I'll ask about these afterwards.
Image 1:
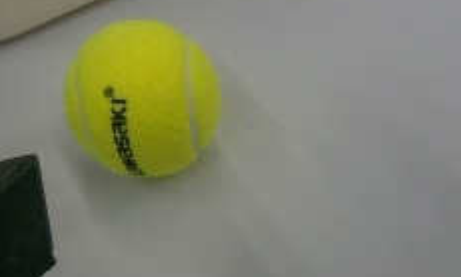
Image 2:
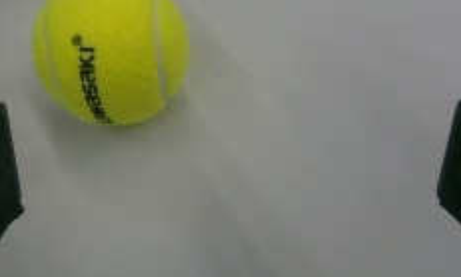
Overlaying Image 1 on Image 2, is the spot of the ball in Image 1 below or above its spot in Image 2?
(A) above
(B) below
(B) below
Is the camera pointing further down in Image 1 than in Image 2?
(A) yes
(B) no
(B) no
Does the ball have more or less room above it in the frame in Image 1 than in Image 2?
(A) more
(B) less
(A) more
